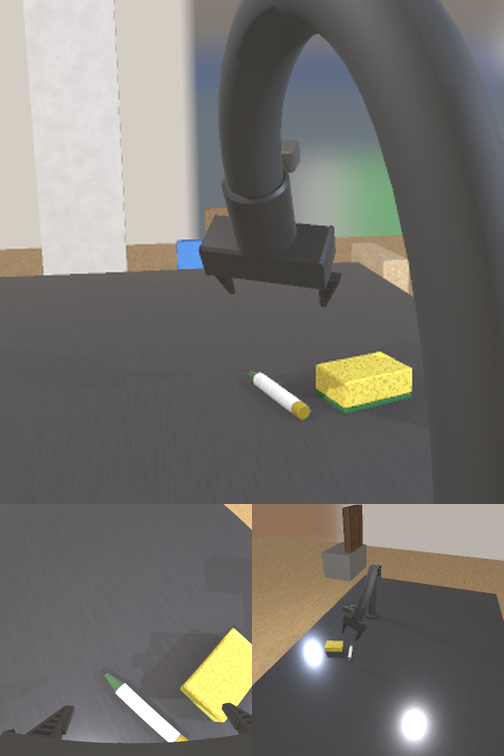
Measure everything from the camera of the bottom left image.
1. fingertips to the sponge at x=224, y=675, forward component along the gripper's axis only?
0.080 meters
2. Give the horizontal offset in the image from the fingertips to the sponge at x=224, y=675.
Right 0.087 meters
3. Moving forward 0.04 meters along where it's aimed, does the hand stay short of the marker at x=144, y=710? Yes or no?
Yes
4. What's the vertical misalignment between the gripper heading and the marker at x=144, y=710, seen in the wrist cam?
Down 0.057 meters
